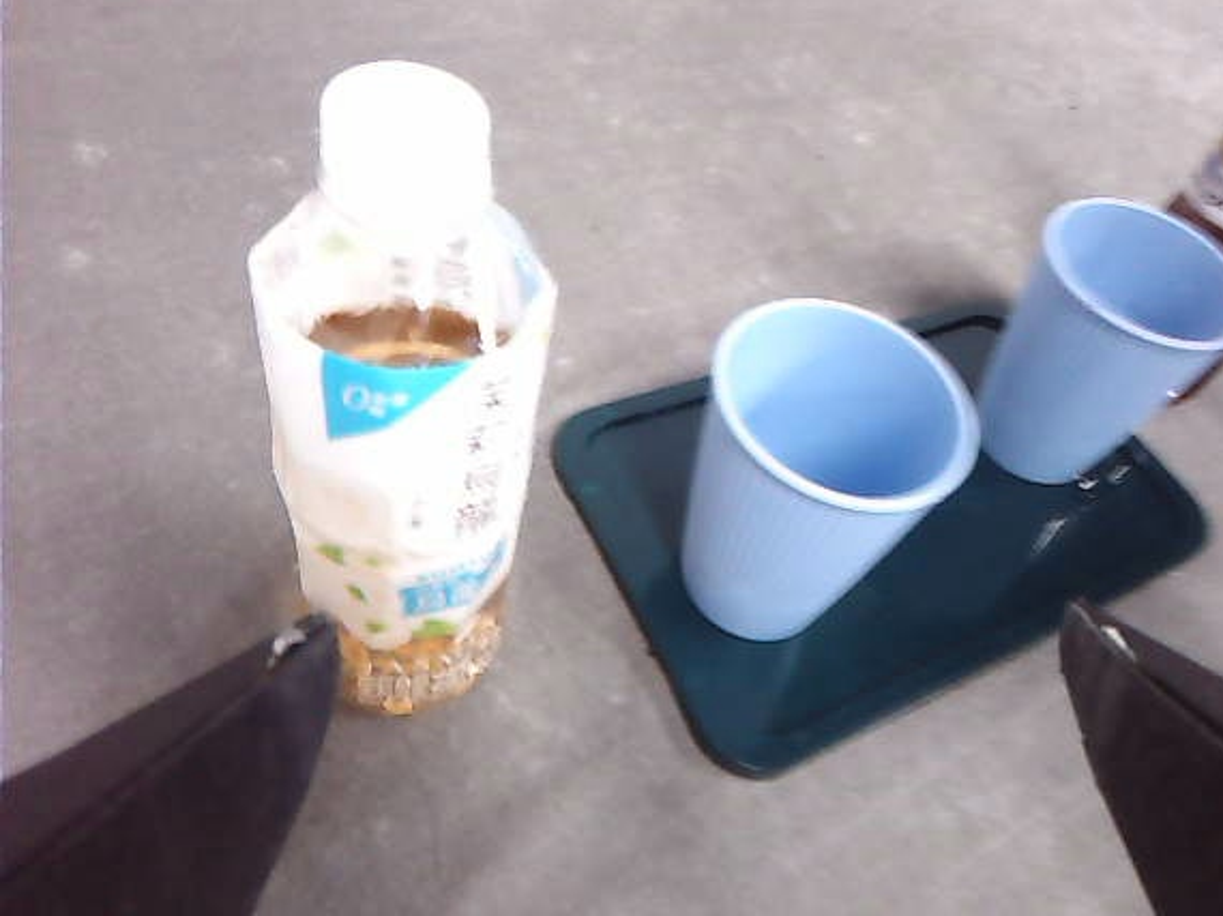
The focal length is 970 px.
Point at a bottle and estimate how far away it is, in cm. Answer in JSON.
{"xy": [402, 292], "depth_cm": 19.4}
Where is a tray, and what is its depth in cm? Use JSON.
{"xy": [979, 582], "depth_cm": 39.7}
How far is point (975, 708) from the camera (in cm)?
36.4
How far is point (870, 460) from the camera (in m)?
0.34
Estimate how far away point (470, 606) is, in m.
0.28
